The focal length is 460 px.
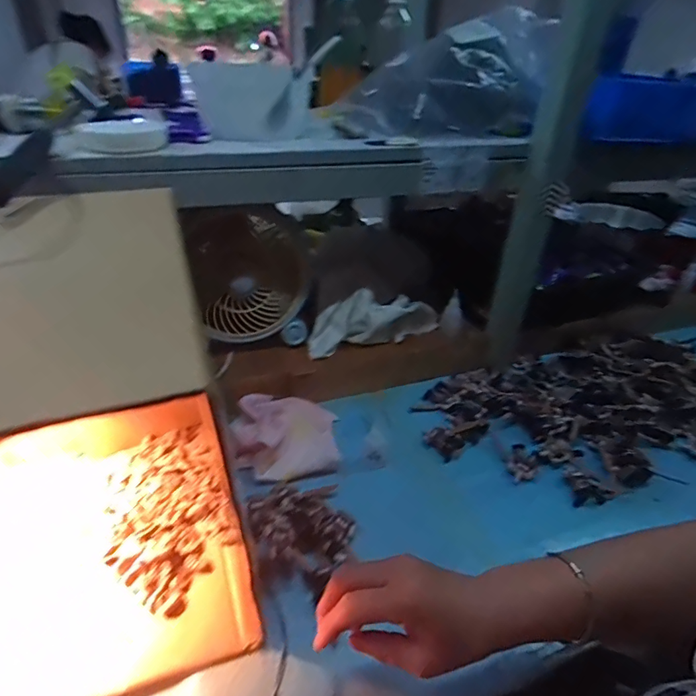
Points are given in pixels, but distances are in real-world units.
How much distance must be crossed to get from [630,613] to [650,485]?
0.961 ft

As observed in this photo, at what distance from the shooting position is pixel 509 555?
0.523 metres

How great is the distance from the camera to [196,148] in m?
0.528

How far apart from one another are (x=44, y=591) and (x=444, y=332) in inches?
25.52

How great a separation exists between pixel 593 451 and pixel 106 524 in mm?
639

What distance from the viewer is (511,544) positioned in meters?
0.526

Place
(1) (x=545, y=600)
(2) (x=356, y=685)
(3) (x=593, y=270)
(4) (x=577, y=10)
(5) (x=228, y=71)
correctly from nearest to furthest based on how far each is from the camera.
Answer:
(1) (x=545, y=600) < (2) (x=356, y=685) < (5) (x=228, y=71) < (4) (x=577, y=10) < (3) (x=593, y=270)

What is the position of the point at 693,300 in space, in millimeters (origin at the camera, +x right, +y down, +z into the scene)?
(767, -105, 1028)

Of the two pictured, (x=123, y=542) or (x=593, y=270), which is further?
(x=593, y=270)

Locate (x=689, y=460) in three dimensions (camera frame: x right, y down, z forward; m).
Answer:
(0.478, 0.158, 0.645)

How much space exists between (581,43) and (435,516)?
671 millimetres

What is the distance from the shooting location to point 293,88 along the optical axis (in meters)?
0.557

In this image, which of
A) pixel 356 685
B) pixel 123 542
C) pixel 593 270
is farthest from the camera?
pixel 593 270

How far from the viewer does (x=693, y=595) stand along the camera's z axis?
0.348 meters

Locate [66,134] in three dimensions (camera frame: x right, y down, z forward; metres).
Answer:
(-0.288, -0.218, 0.469)

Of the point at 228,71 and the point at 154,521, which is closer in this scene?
the point at 154,521

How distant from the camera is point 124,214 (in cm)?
44.2

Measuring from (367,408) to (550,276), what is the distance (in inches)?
14.87

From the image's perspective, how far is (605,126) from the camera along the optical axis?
2.500ft

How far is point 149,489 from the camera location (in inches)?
20.83

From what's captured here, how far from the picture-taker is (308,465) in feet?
1.904

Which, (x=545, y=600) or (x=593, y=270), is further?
(x=593, y=270)

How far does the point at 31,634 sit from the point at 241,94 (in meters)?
0.645
